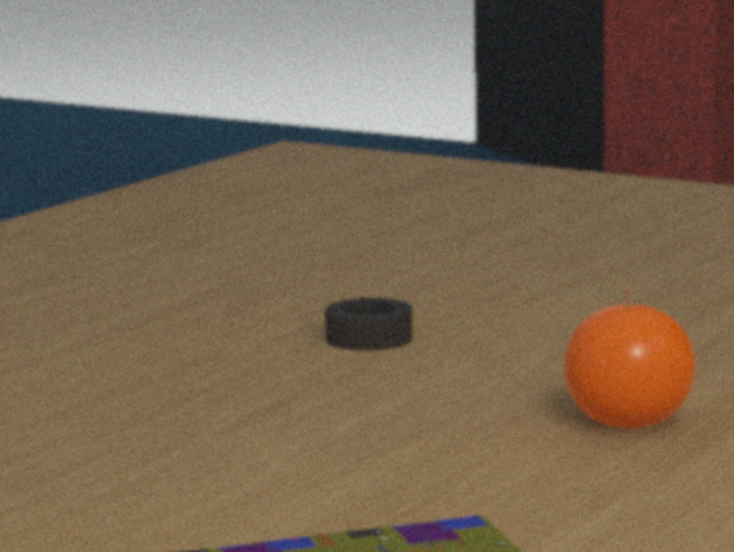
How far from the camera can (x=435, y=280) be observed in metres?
1.537

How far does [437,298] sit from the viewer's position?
4.895ft

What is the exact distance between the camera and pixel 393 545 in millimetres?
1004

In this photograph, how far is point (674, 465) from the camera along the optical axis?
1.161 m

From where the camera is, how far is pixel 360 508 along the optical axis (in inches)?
43.70

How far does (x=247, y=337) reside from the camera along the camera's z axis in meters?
1.412

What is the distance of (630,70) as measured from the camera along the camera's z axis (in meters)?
2.207

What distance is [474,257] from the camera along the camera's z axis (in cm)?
159.7
